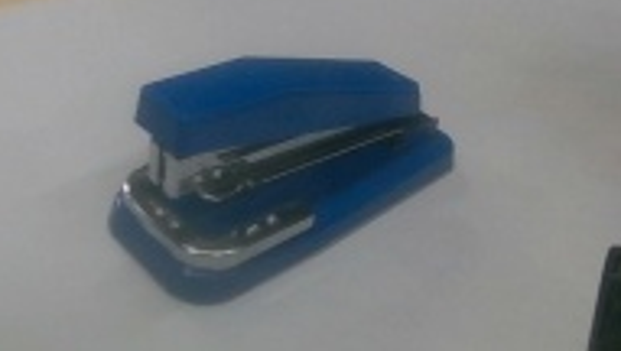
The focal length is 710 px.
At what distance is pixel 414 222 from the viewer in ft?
0.85

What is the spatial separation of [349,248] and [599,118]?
0.16 meters

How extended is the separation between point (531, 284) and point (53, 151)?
178 millimetres

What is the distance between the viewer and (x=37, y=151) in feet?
0.86

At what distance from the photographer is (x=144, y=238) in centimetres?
21.9

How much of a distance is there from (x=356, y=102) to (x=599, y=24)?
0.24 m

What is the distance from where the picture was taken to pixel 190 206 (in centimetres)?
21.6

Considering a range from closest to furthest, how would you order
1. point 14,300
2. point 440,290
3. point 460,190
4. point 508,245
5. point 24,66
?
1. point 14,300
2. point 440,290
3. point 508,245
4. point 460,190
5. point 24,66

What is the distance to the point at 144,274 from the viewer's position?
218mm

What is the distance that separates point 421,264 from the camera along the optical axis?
0.798 ft

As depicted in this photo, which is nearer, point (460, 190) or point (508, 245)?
point (508, 245)

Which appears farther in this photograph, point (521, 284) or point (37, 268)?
point (521, 284)

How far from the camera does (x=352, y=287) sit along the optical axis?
0.23 metres

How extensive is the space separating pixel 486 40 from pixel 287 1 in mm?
107

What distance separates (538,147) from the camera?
0.31 m

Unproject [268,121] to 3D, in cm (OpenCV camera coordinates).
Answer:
(-1.3, -1.6, 21.4)

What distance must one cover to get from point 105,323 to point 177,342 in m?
0.02

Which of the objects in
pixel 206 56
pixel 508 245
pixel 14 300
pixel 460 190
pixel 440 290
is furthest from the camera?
pixel 206 56

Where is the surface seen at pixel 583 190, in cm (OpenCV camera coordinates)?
(10.4, 0.7, 29.4)

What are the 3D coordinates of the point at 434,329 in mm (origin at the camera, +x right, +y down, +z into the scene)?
(37, 47, 220)

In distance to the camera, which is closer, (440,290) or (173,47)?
(440,290)

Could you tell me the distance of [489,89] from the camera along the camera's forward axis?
349 mm

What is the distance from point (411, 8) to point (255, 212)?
0.23 metres
